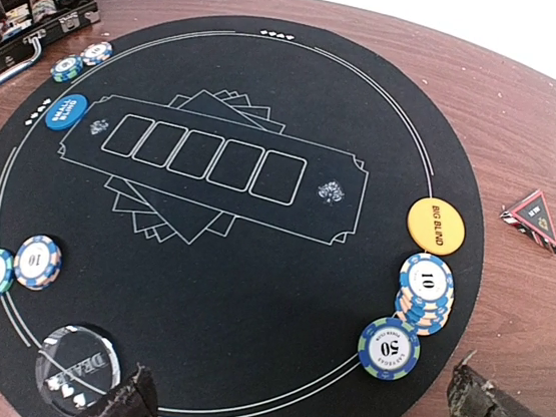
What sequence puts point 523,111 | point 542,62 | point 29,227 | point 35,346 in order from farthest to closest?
point 542,62 > point 523,111 > point 29,227 > point 35,346

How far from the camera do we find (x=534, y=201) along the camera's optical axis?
0.253 metres

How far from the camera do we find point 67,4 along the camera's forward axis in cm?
40.6

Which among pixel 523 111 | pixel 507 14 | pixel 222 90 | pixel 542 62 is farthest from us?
pixel 542 62

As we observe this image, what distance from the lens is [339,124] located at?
0.294m

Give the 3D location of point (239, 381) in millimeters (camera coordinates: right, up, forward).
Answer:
(-24, -102, 184)

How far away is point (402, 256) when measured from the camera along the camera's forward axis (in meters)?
0.230

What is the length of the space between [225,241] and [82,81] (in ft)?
0.860

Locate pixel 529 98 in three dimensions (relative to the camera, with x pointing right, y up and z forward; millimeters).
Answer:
(339, 151, 357)

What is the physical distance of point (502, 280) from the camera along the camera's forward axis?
0.223 metres

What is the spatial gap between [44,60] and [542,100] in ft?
2.248

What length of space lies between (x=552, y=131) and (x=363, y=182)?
0.976 ft

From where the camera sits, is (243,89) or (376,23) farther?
(376,23)

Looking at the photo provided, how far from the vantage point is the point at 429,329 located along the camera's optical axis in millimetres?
198

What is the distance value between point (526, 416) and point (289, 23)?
444mm

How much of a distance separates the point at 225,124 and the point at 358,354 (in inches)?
8.31

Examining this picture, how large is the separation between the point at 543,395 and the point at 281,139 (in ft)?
0.980

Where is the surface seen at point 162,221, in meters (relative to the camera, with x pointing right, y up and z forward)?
(-0.083, -0.009, 0.237)

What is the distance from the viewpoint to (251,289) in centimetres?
21.5

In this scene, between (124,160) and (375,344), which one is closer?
(375,344)

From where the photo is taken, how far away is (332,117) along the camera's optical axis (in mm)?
300

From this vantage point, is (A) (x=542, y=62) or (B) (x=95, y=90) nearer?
(B) (x=95, y=90)

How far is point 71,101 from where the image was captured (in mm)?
299
